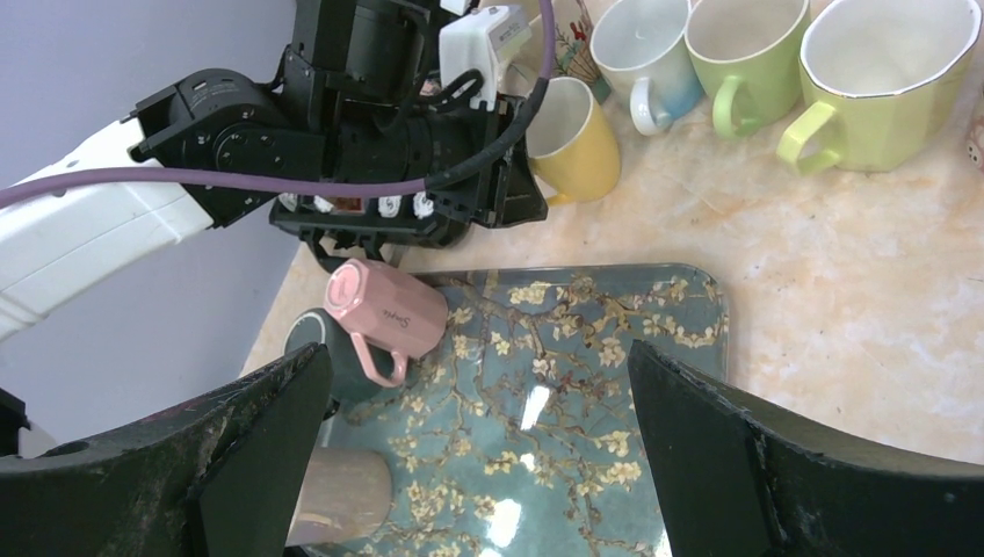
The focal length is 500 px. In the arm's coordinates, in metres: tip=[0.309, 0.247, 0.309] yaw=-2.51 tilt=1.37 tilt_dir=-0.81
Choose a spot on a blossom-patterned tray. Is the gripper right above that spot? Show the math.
Blossom-patterned tray: pixel (504, 434)
Where the gripper would land: (693, 460)
Gap right in the picture ~ -0.161 m
Gap up in the picture ~ 0.034 m
Picture right, in the arm's axes = (cos(yaw), sin(yaw)) = (cos(-2.51), sin(-2.51)) = (-0.807, -0.590)
Picture up, in the arm's axes = (-sin(yaw), cos(yaw)) = (0.590, -0.807)
Move = gap right * picture right + gap up * picture up = -0.161 * (-0.807, -0.590) + 0.034 * (0.590, -0.807) = (0.150, 0.068) m
Target = tip + move = (0.309, 0.247) + (0.150, 0.068) = (0.459, 0.315) m
Distance to move = sqrt(0.150**2 + 0.068**2) = 0.165 m
Lined up (within 0.02 m)? 0.165 >= 0.02, so no
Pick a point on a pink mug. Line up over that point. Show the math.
Pink mug: pixel (384, 306)
Where the gripper would land: (693, 460)
Gap right in the picture ~ -0.236 m
Gap up in the picture ~ 0.144 m
Picture right, in the arm's axes = (cos(yaw), sin(yaw)) = (cos(-2.51), sin(-2.51)) = (-0.807, -0.590)
Picture up, in the arm's axes = (-sin(yaw), cos(yaw)) = (0.590, -0.807)
Move = gap right * picture right + gap up * picture up = -0.236 * (-0.807, -0.590) + 0.144 * (0.590, -0.807) = (0.275, 0.023) m
Target = tip + move = (0.309, 0.247) + (0.275, 0.023) = (0.584, 0.270) m
Distance to move = sqrt(0.275**2 + 0.023**2) = 0.276 m
Lined up to begin with (within 0.02 m)? 0.276 >= 0.02, so no
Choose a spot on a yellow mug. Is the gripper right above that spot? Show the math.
Yellow mug: pixel (572, 145)
Where the gripper would land: (693, 460)
Gap right in the picture ~ -0.031 m
Gap up in the picture ~ 0.232 m
Picture right, in the arm's axes = (cos(yaw), sin(yaw)) = (cos(-2.51), sin(-2.51)) = (-0.807, -0.590)
Picture up, in the arm's axes = (-sin(yaw), cos(yaw)) = (0.590, -0.807)
Move = gap right * picture right + gap up * picture up = -0.031 * (-0.807, -0.590) + 0.232 * (0.590, -0.807) = (0.162, -0.169) m
Target = tip + move = (0.309, 0.247) + (0.162, -0.169) = (0.471, 0.078) m
Distance to move = sqrt(0.162**2 + (-0.169)**2) = 0.234 m
Lined up (within 0.02 m)? 0.234 >= 0.02, so no
